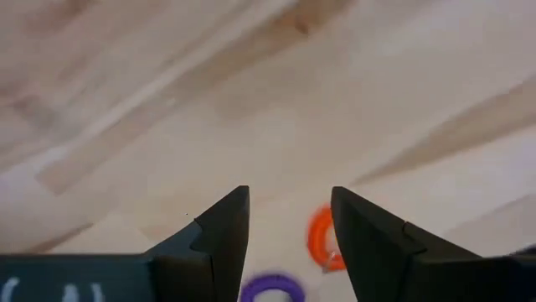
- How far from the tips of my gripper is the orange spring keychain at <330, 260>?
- 13.3 cm
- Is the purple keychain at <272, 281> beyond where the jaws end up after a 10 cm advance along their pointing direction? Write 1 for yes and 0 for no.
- 0
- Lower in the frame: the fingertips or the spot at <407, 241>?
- the spot at <407, 241>
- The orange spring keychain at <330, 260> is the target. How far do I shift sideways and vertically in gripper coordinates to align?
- 3.8 cm right, 10.0 cm down
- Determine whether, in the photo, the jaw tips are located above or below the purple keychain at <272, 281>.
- above
